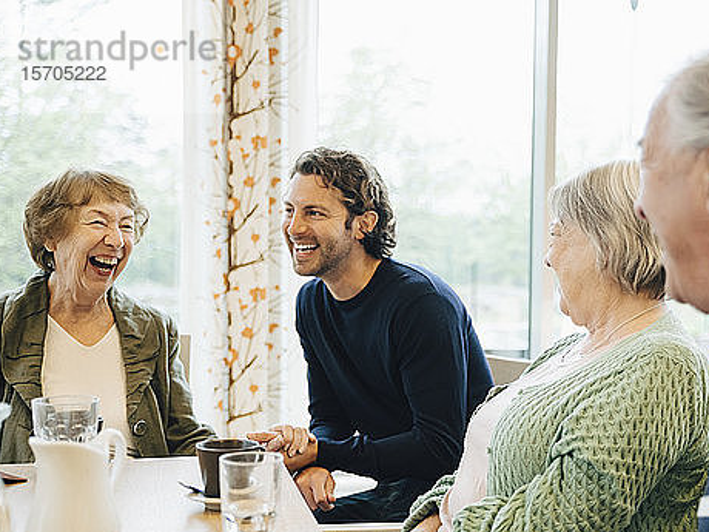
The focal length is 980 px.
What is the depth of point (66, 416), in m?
1.571
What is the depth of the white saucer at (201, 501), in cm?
151.2
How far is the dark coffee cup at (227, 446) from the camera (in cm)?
152.7
